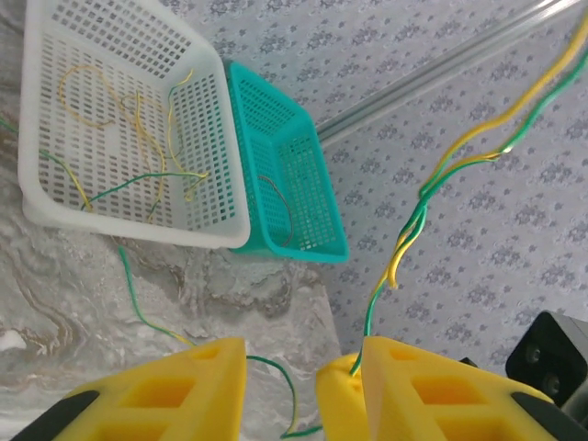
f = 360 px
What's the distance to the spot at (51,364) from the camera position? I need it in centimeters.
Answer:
33.6 centimeters
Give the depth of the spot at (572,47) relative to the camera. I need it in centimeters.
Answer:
64.7 centimeters
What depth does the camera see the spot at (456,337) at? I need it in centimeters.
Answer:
70.6 centimeters
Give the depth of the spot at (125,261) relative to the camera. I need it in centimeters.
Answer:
43.5 centimeters
